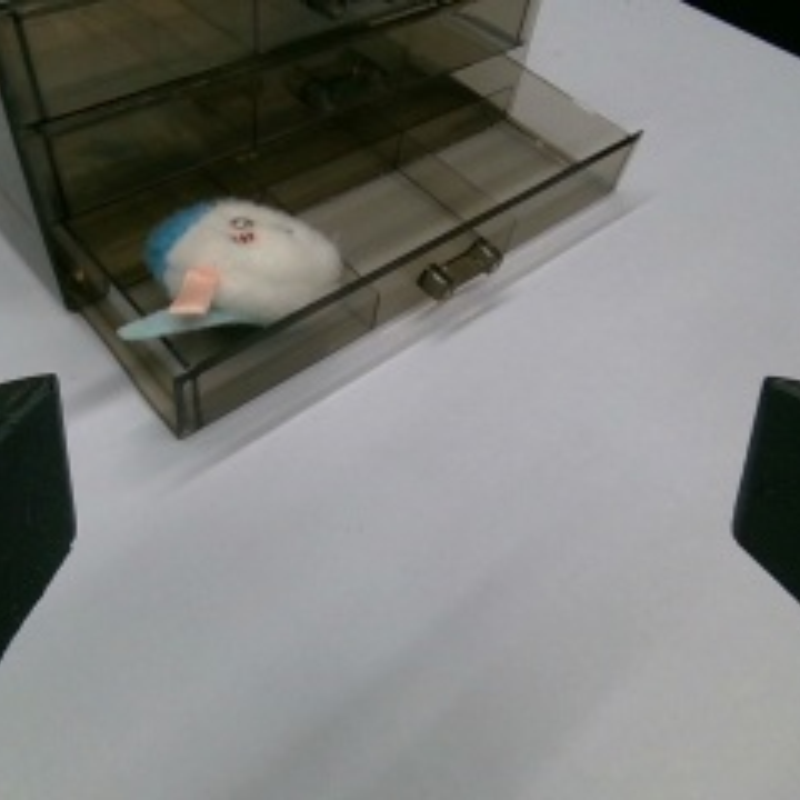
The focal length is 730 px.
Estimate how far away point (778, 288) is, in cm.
29.9
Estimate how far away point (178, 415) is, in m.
0.215
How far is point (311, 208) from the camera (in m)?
0.296
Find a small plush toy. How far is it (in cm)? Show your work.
Pixel: (241, 261)
Edge pixels: (154, 273), (333, 252)
Size in the image = √((333 − 154)² + (273 − 252)²) = 180 px
True size ≈ 5.6 cm
Distance = focal length × true size / size in the image = 730 × 5.6 / 180 = 22.7 cm
